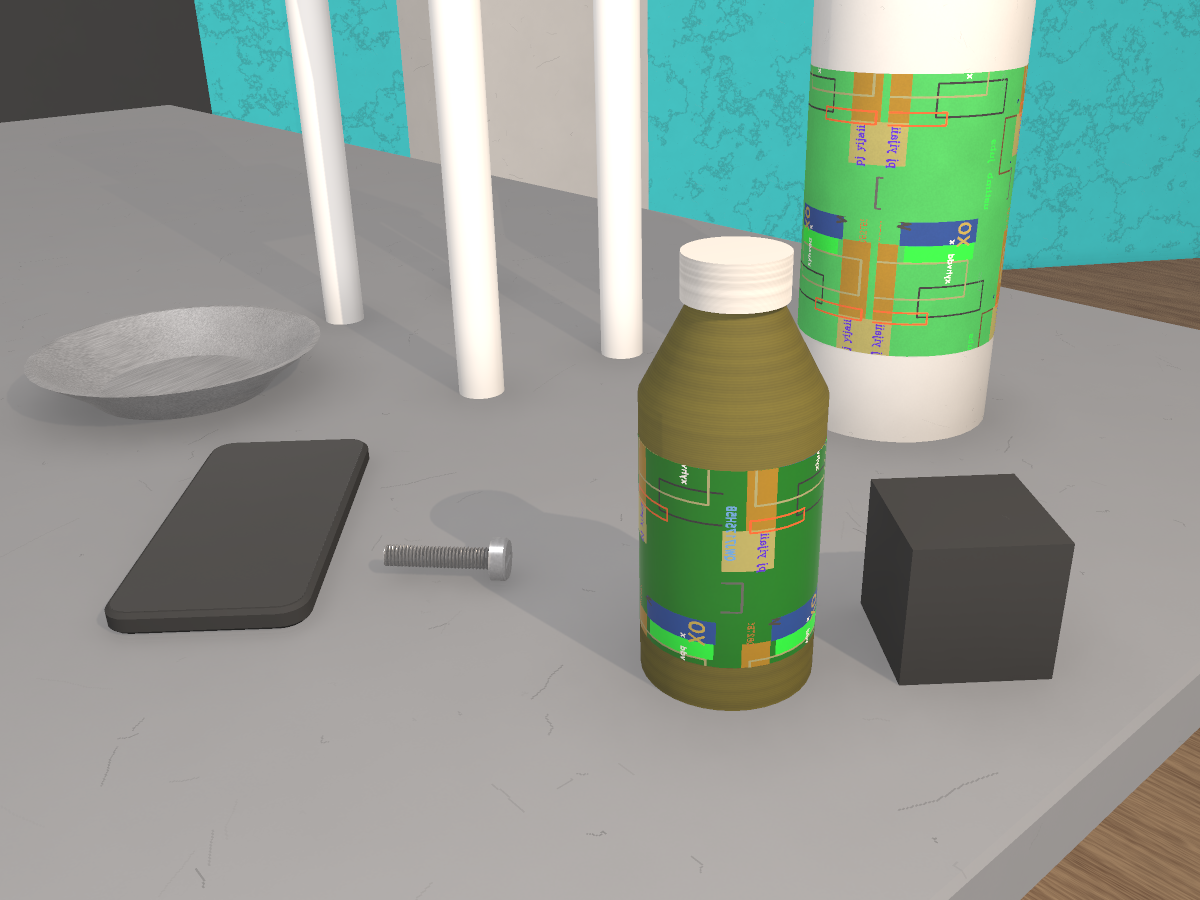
lens-to-phone at x=244, y=540 distance (mm) ... 412
the bolt at x=455, y=557–the surface at x=297, y=59 distance (mm) ... 351
real distance the bottle at x=731, y=484 to the cube at x=964, y=579 (mm) ... 79
the surface at x=847, y=290 camera range (mm) ... 481
